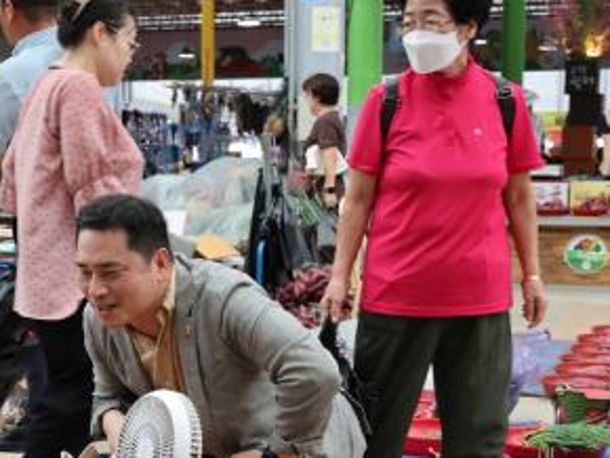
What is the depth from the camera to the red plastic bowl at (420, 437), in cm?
659.8
